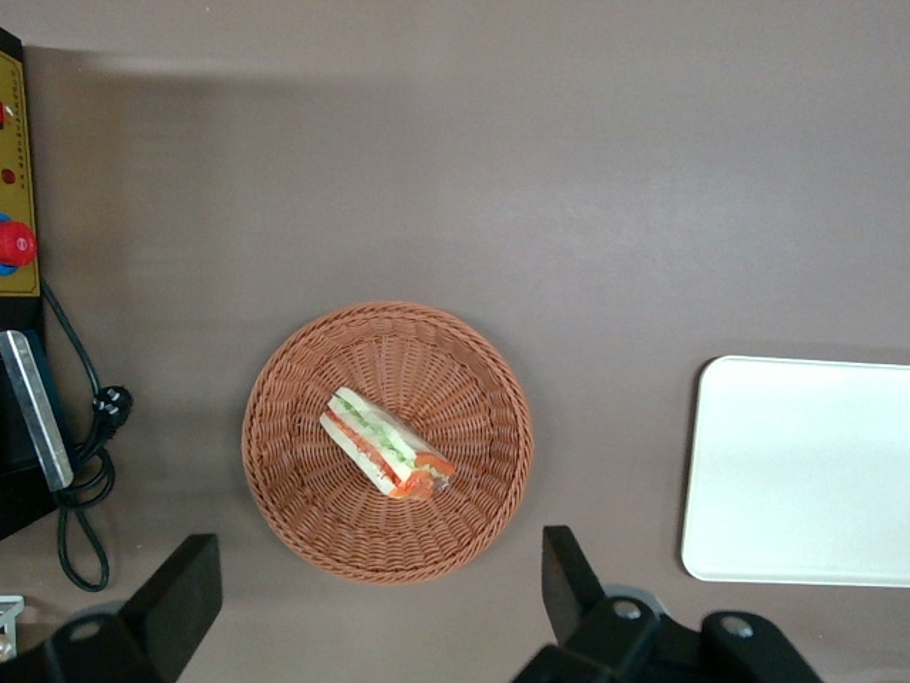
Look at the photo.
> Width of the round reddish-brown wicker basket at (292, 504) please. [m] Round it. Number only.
0.29
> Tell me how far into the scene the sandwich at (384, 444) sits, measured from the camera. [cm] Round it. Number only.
51
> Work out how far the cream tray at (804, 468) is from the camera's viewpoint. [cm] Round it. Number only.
64
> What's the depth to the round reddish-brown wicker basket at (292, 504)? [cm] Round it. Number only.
58
